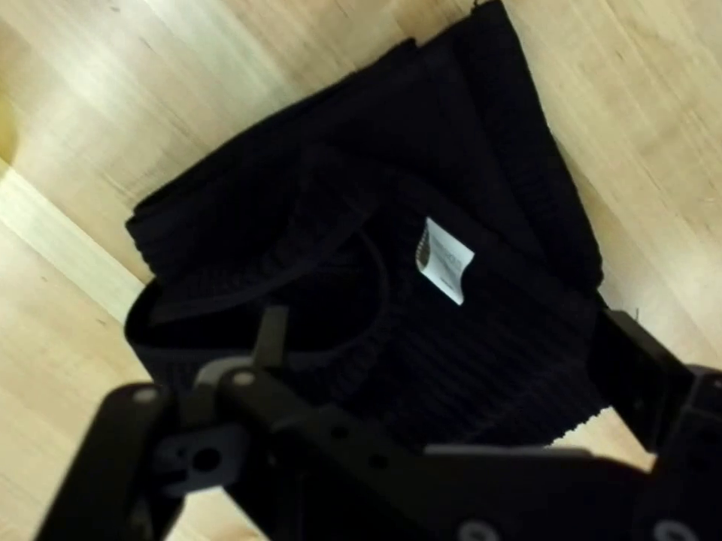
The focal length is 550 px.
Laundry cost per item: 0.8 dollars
Operator: Let me know the depth of the point at (411,368).
Robot: 276 mm
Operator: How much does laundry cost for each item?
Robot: Laundry costs 0.8 dollars per item.
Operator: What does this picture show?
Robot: A robot gripper is positioned over a crumpled black piece of ribbed fabric with a small white tag, lying on a light wooden surface.
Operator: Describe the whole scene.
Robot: A dark, ribbed piece of cloth lies folded and bunched up on pale wood, with a white label sticking out of it. The black parts of a gripper reach in from the bottom of the view. A bit of something yellow shows at the left edge.
Operator: From the point at (16,47), how far is the white tag at (444,261)?
Robot: 223 mm
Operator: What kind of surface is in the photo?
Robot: It is a light-coloured wooden surface.
